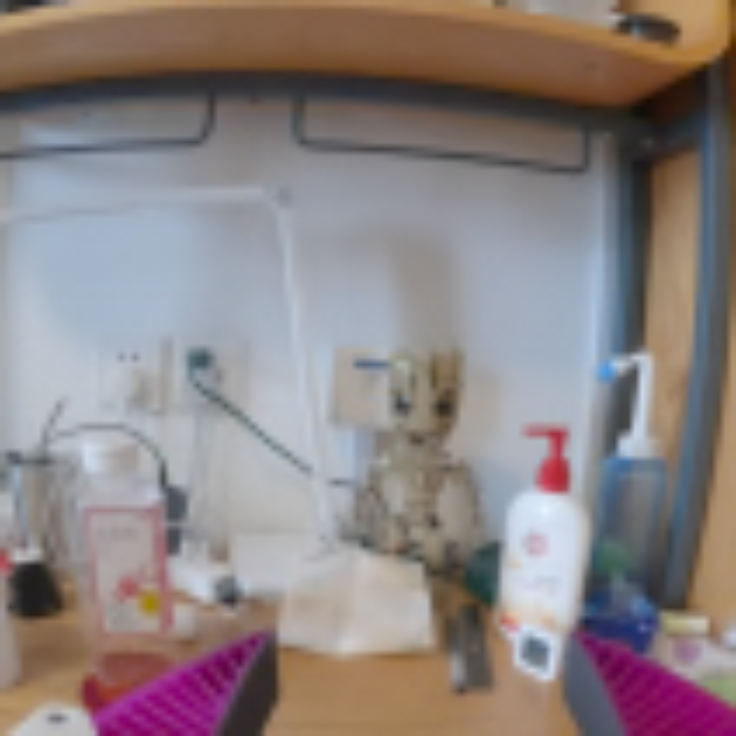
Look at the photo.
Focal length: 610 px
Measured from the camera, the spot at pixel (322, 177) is 65.3 centimeters away.
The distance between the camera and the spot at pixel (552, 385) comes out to 69.1 centimeters.
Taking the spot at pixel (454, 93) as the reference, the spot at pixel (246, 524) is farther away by 14.8 centimeters.
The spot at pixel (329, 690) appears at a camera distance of 40.8 centimeters.
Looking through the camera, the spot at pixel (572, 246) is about 67.9 centimeters away.
